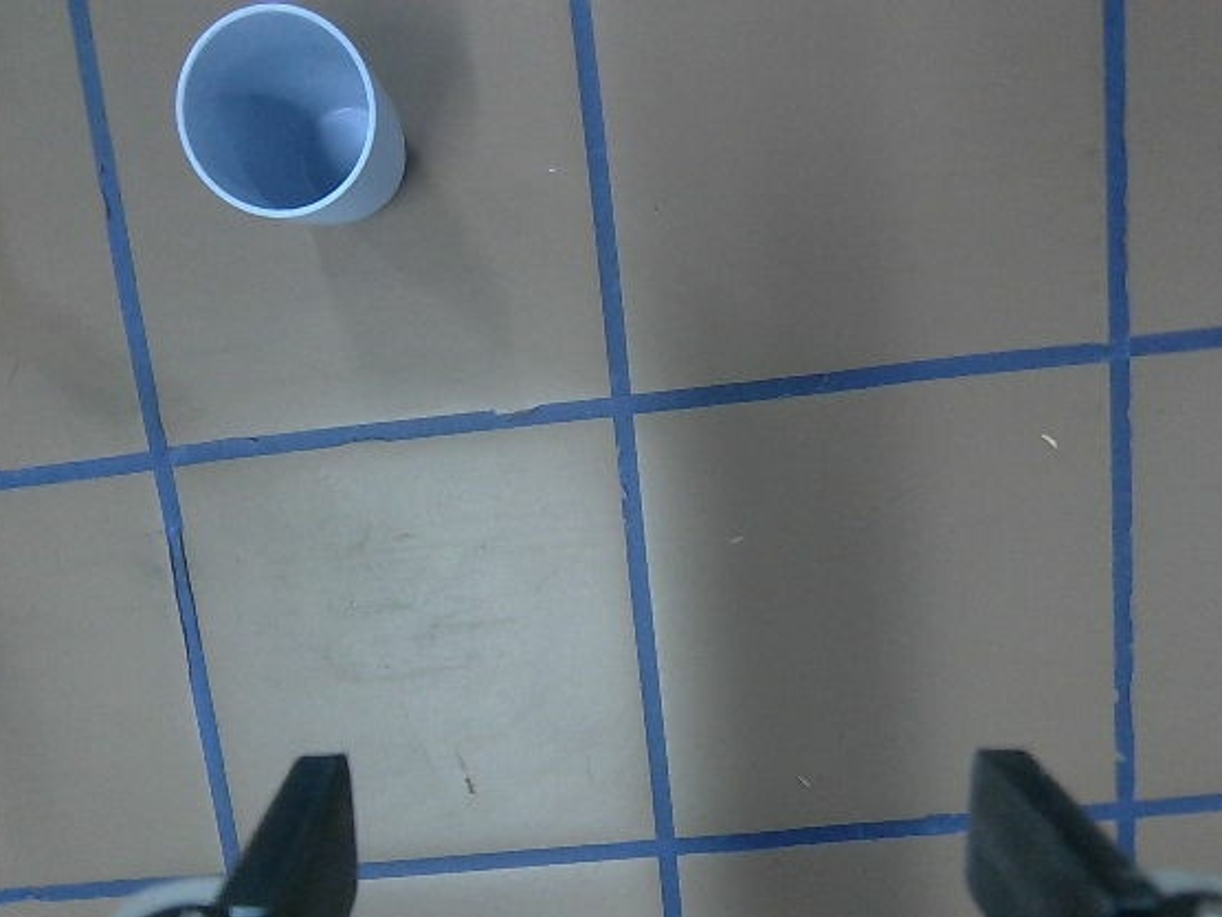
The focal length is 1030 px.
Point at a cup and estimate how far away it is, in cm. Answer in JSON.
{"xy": [286, 119], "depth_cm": 47.0}
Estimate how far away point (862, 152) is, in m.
0.476
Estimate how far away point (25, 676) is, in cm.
55.0
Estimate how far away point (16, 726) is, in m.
0.556
